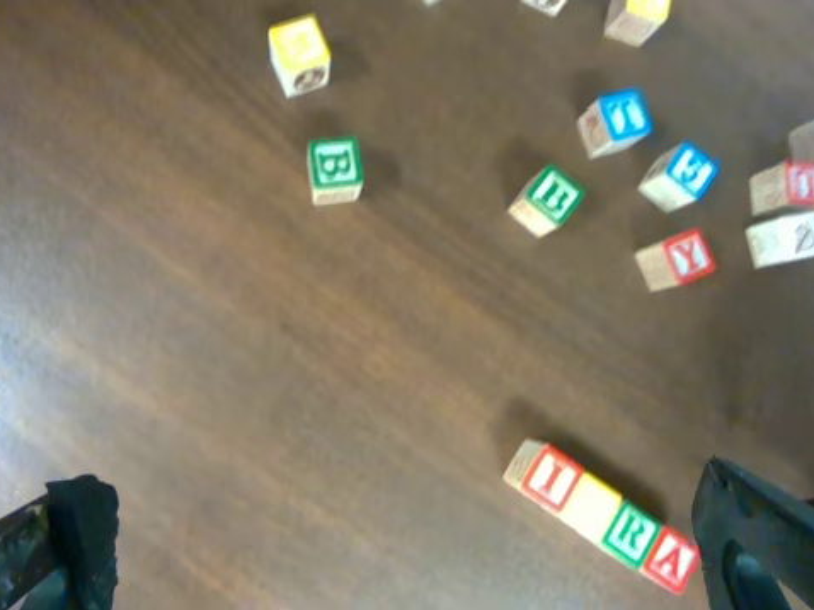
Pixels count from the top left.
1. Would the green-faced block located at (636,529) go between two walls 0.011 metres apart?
No
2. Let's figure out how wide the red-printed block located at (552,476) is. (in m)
About 0.027 metres
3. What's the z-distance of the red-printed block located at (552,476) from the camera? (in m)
About 0.331 metres
